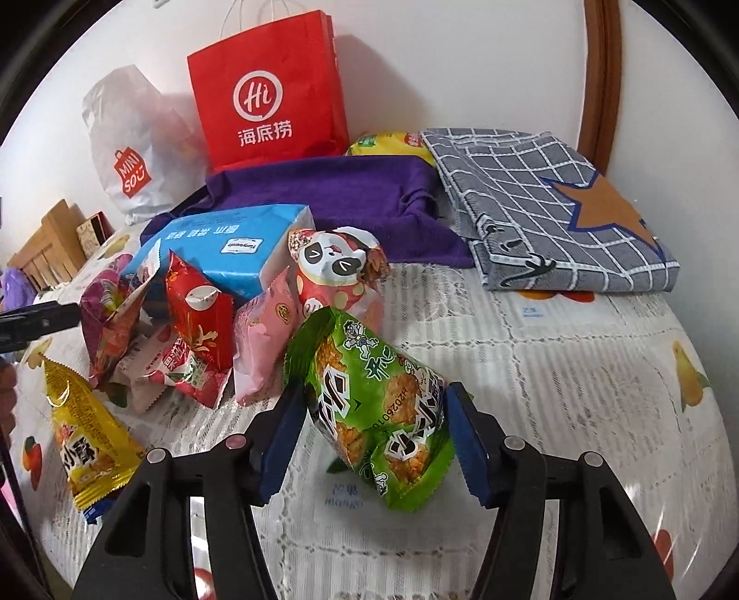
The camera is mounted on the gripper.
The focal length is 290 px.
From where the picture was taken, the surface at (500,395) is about 14.3 centimeters away.
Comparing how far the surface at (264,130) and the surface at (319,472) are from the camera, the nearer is the surface at (319,472).
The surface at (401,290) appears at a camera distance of 20.7 centimeters.
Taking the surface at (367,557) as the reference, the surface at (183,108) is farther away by 25.0 centimeters.
